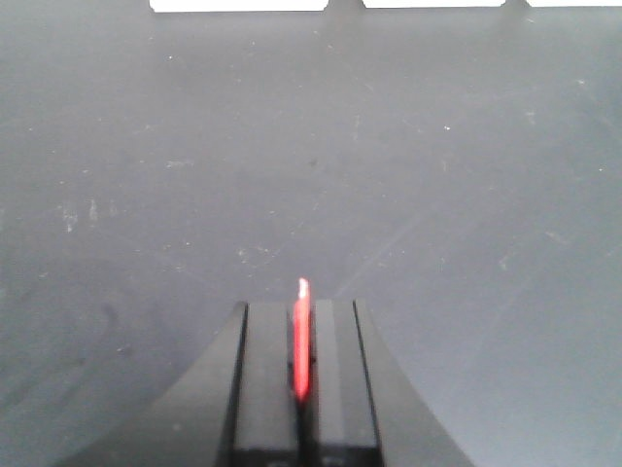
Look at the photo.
(1) Please tell me the depth of point (99, 236) as seen from the camera. Answer in metres.
Solution: 0.231
(2) Estimate the distance that separates point (408, 196) and point (99, 236). Answer in metres.
Solution: 0.164
(3) does point (107, 319) exceed 0.1 meters in distance from the camera
Solution: Yes.
